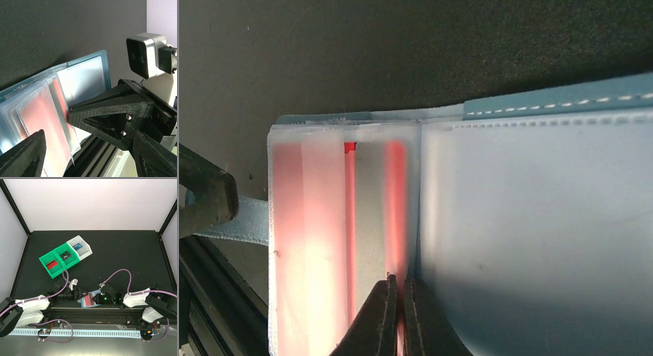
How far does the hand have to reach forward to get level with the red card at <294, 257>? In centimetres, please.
1.7 cm
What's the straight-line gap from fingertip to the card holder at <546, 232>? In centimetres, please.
4.5 cm
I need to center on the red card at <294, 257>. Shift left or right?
left
